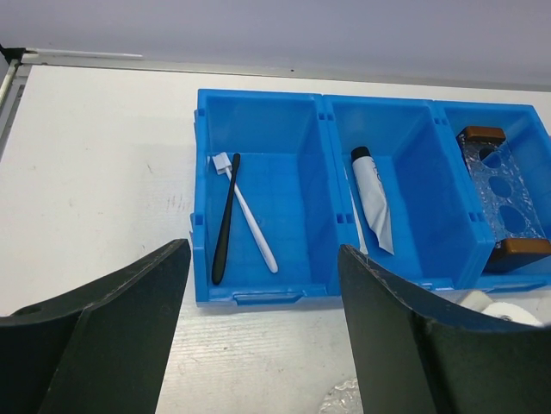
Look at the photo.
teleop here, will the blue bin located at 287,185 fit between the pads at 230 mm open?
yes

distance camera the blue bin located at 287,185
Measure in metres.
0.474

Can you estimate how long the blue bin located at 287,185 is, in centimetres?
24.4

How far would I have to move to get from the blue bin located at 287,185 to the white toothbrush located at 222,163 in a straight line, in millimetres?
95

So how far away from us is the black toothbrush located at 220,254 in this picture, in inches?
16.0

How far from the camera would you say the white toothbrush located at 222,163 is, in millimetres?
460

